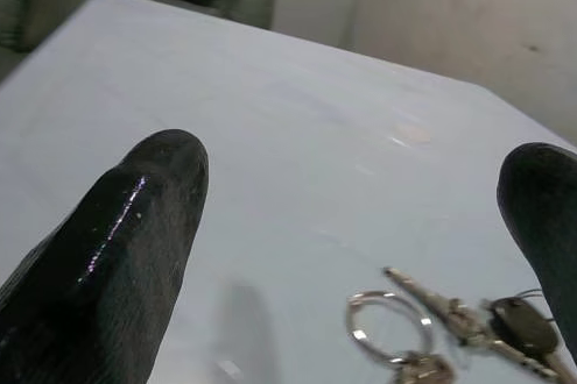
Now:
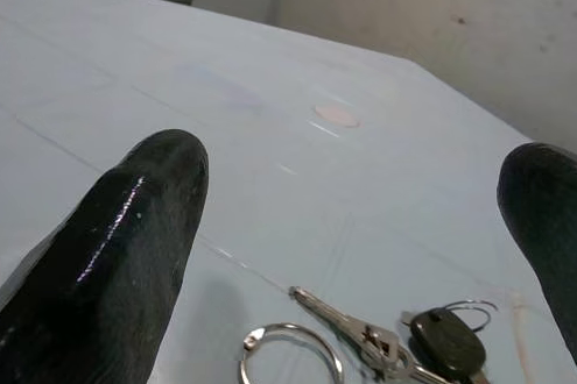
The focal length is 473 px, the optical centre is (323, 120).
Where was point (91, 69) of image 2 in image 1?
[203, 82]
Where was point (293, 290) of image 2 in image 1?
[385, 269]
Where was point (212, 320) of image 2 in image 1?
[322, 283]
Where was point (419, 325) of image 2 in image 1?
[497, 309]
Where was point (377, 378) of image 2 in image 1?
[461, 345]
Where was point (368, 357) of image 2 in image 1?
[454, 327]
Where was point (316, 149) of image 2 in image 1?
[397, 159]
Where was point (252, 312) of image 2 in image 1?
[353, 280]
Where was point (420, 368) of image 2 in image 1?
[498, 341]
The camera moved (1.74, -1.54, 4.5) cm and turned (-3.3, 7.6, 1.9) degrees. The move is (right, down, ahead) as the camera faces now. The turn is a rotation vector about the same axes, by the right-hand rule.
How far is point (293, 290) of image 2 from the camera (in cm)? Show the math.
Same point in image 1: (385, 269)
Lens distortion: small
Corrected for the turn = (385, 269) rotated by (3.3, -7.6, -1.9) degrees = (326, 237)
Shift in y = 237 - 290 = -53 px
Pixels from centre = 237 - 120 = 117 px
Depth = (focal length × move down - pixels from centre × move ahead) / shift = (473 × (-1.54) - 117 × 4.5) / (-53) = (-728.42 - 526.5) / (-53) = -1254.92 / (-53) = 23.7 cm
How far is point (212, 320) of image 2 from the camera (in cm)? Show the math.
Same point in image 1: (322, 283)
Lens distortion: small
Corrected for the turn = (322, 283) rotated by (3.3, -7.6, -1.9) degrees = (264, 255)
Shift in y = 255 - 320 = -65 px
Pixels from centre = 255 - 120 = 135 px
Depth = (focal length × move down - pixels from centre × move ahead) / shift = (473 × (-1.54) - 135 × 4.5) / (-65) = (-728.42 - 607.5) / (-65) = -1335.92 / (-65) = 20.6 cm
